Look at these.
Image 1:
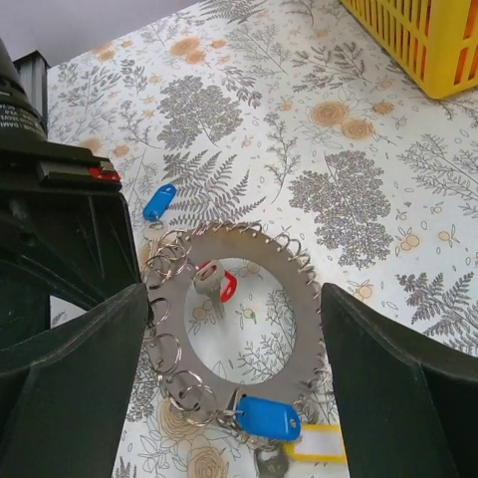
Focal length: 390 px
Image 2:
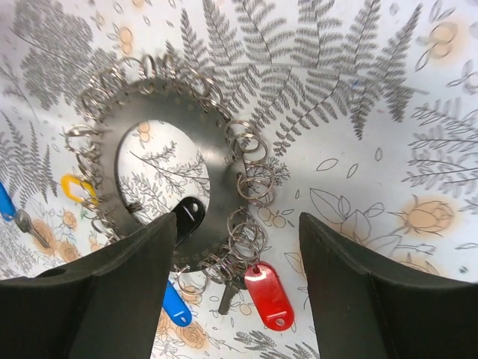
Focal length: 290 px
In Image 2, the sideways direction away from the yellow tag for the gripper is right.
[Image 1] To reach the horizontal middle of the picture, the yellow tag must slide left.
